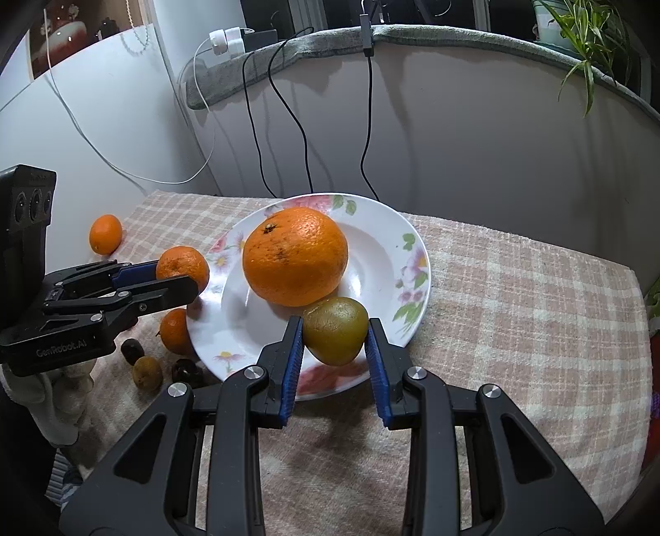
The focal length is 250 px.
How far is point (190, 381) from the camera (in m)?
0.145
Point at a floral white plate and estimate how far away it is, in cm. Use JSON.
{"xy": [383, 247], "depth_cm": 19.0}
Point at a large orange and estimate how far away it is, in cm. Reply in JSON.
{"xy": [295, 256], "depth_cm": 14.6}
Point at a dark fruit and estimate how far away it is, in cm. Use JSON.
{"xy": [133, 351], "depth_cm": 16.4}
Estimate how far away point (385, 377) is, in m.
0.078
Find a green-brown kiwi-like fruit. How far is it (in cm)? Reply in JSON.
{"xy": [336, 330], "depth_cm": 10.4}
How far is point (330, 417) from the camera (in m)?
0.131
